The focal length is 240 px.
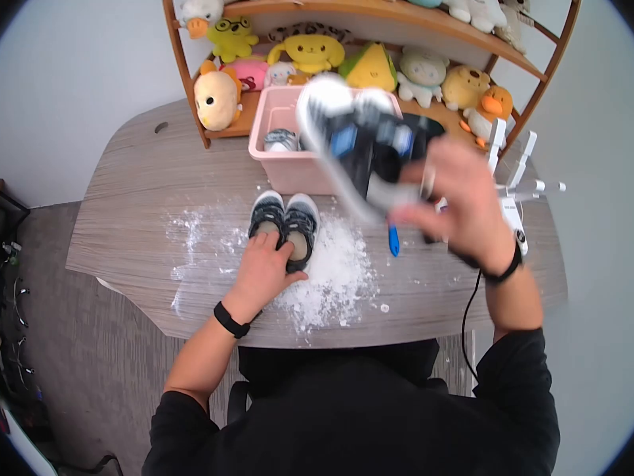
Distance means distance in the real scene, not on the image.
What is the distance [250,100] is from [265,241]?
51.2 cm

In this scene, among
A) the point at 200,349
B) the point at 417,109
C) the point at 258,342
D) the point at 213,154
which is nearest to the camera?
the point at 200,349

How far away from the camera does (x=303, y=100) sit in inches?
8.93

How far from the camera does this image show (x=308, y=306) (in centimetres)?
50.4

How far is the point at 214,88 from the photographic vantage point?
0.483m

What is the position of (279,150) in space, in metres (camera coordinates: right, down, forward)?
(-0.071, -0.165, 0.435)

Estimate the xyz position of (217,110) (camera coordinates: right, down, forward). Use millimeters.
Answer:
(-249, -318, 513)

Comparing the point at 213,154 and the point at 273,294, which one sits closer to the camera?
the point at 273,294

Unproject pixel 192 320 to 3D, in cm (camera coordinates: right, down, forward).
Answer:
(-28.2, 18.9, 47.7)

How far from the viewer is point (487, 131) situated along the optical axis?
60.9 centimetres

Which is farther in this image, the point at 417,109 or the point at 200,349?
the point at 417,109

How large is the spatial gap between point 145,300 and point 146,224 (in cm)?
21.2

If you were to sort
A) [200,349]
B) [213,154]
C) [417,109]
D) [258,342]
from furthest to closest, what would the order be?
1. [417,109]
2. [213,154]
3. [258,342]
4. [200,349]

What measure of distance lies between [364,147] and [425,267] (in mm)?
436

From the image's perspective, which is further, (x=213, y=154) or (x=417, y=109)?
(x=417, y=109)

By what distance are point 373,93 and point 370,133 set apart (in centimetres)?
10.0

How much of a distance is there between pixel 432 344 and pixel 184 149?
938mm

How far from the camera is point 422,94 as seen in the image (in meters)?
0.686

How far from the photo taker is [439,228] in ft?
0.707

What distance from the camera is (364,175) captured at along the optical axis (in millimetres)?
203

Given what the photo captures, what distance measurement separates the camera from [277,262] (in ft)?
1.388

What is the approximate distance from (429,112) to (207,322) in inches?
35.33

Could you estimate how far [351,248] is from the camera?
1.817ft
